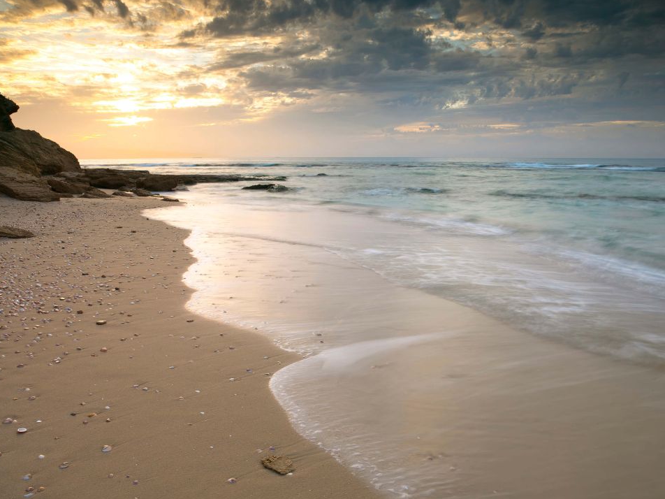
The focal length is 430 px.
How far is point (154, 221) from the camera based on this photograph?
1212 centimetres

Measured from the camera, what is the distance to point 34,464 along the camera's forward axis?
2.33 m

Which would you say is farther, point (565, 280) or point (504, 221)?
point (504, 221)

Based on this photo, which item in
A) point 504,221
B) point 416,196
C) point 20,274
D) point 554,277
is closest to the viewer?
point 20,274

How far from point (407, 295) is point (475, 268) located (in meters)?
2.23

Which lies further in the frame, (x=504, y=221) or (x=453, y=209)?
(x=453, y=209)

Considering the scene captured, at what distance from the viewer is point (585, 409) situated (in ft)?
9.72

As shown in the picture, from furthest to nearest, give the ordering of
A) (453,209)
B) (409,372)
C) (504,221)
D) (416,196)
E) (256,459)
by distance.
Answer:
(416,196)
(453,209)
(504,221)
(409,372)
(256,459)

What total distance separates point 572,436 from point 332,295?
3311mm

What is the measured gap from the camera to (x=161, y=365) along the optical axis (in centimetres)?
349

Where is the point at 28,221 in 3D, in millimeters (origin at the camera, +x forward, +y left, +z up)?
(10853, 7549, 691)

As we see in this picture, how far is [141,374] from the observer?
3.32 metres

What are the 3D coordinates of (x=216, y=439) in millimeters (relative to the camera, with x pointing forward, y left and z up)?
(2562, 683, -1120)

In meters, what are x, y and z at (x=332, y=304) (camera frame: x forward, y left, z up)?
(5.23, 0.00, -0.66)

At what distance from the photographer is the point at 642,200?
21.4m

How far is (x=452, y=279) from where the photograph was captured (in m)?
6.54

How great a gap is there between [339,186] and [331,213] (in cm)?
1633

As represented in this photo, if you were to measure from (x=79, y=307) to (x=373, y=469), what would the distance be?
3795 mm

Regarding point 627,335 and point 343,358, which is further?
point 627,335

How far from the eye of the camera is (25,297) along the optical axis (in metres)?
4.88

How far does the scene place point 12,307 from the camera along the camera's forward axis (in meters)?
4.56

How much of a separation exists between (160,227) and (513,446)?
1009cm

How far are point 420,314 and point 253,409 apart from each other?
8.33ft
